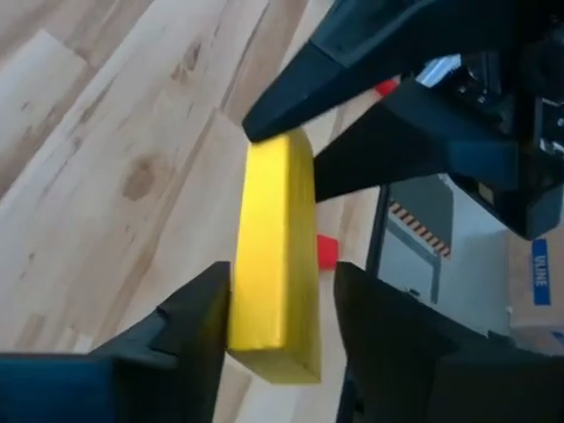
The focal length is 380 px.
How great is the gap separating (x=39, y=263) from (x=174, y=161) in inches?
4.82

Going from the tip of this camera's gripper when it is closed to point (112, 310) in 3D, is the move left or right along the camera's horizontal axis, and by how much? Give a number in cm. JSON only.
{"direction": "left", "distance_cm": 11.3}

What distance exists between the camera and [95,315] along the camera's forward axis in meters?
0.234

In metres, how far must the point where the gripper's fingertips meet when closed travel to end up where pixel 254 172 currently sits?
0.034

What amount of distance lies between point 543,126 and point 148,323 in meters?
0.155

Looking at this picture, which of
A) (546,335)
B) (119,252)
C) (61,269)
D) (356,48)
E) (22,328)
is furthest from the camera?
(546,335)

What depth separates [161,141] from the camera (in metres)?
0.294

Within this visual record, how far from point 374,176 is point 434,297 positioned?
2283 mm

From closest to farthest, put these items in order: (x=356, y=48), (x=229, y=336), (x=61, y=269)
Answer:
1. (x=229, y=336)
2. (x=356, y=48)
3. (x=61, y=269)

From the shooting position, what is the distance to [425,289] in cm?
217.8

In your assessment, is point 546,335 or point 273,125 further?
point 546,335

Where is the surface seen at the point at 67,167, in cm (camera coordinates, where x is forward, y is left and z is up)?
(24.2, 14.3, 2.9)

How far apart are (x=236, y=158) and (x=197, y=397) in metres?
0.290

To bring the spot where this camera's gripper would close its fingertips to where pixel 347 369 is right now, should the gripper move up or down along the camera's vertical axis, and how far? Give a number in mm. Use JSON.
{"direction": "down", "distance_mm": 131}

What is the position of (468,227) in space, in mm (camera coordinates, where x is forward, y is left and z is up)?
(2687, -1264, -110)

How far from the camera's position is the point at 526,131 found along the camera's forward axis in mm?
147

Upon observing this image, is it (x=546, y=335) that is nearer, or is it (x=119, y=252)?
(x=119, y=252)

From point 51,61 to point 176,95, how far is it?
0.095 metres

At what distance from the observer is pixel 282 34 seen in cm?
42.4

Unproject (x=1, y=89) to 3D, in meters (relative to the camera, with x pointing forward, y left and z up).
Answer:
(0.226, 0.177, 0.077)

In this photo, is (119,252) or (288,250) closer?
(288,250)

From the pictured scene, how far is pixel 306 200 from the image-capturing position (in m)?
0.128

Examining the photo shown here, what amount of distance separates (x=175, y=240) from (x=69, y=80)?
0.136 metres

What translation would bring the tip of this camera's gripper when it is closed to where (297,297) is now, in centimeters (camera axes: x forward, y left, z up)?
(-1.2, -0.2, -0.2)

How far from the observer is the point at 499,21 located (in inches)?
4.09

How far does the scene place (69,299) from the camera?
22.6 centimetres

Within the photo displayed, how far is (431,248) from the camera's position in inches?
91.05
